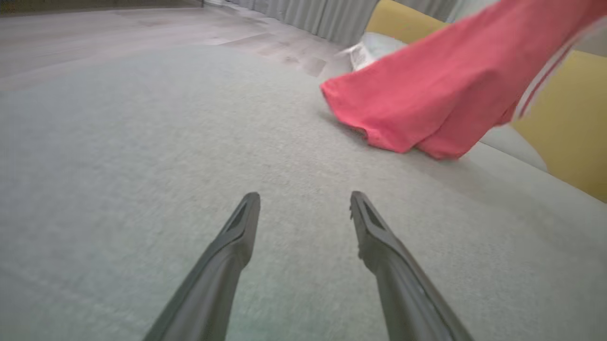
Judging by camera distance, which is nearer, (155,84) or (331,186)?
(331,186)

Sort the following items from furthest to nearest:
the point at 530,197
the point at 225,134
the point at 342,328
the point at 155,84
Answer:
the point at 530,197, the point at 155,84, the point at 225,134, the point at 342,328

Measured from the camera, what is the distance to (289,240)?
0.161 meters

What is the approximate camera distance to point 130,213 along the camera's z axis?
144 millimetres

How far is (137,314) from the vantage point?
115 mm

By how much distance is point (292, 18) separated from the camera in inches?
125.99

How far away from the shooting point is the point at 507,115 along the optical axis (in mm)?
263

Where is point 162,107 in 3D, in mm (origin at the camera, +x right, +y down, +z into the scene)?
(-135, -71, 220)

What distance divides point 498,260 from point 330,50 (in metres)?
2.978

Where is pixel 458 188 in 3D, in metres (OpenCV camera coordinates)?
(0.173, 0.008, 0.256)

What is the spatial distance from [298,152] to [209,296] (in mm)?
174

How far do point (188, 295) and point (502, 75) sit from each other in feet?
1.069

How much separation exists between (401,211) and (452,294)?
0.072 meters

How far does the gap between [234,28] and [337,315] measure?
2.565 meters

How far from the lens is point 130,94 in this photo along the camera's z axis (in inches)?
8.82

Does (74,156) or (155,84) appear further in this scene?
(155,84)

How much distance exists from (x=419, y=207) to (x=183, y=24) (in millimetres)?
2187

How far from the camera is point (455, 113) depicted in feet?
0.876

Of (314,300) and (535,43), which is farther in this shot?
(535,43)

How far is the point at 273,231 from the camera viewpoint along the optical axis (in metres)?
0.163

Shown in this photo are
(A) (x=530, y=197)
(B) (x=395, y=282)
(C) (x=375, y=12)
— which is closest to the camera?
(B) (x=395, y=282)

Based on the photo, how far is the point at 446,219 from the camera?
0.708ft

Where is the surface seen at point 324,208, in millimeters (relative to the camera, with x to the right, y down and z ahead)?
(16, 22, 186)
